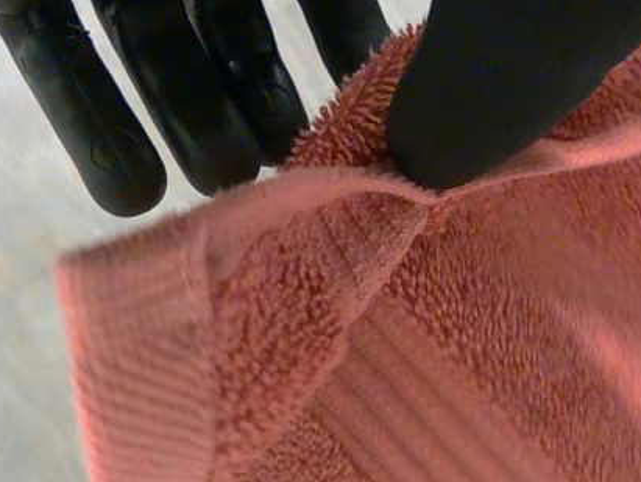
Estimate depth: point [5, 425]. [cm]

Roughly 63.1 cm.

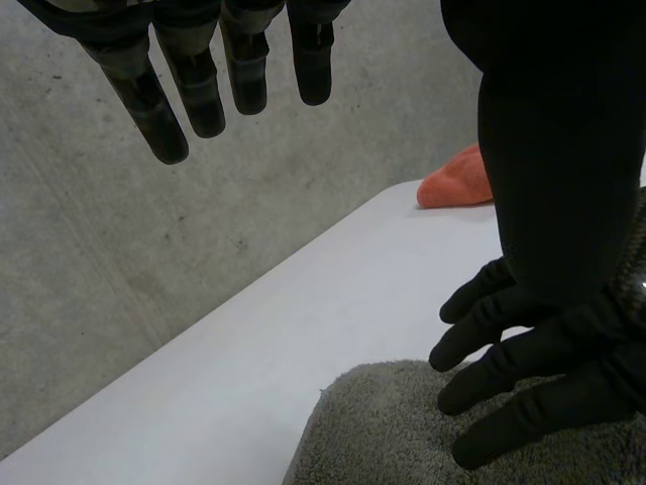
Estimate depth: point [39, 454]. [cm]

Roughly 48.7 cm.

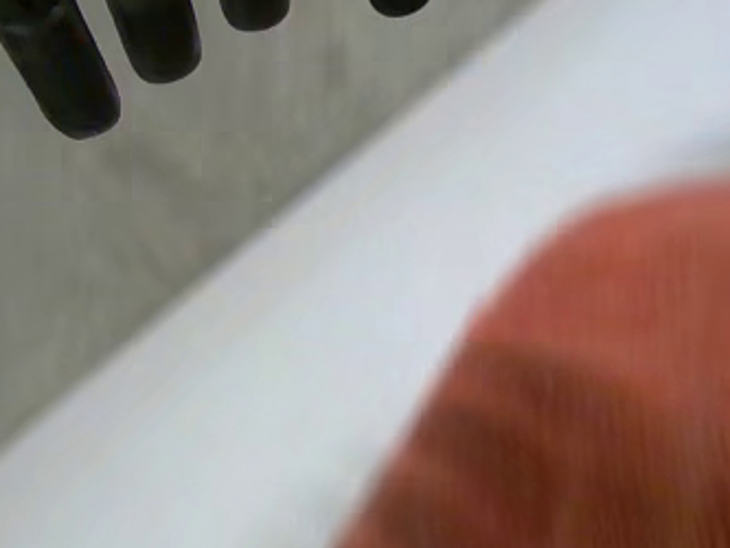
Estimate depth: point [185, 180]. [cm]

Roughly 69.2 cm.

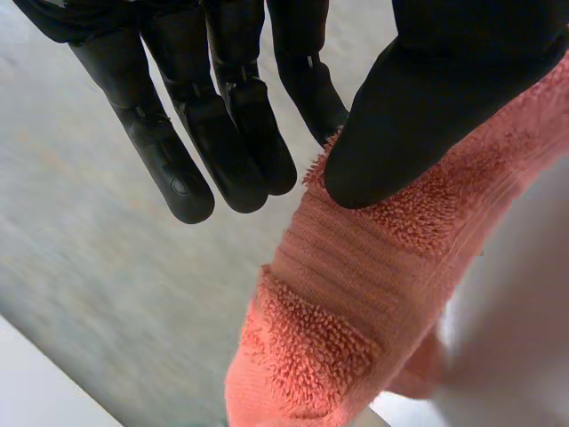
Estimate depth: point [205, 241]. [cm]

Roughly 55.0 cm.

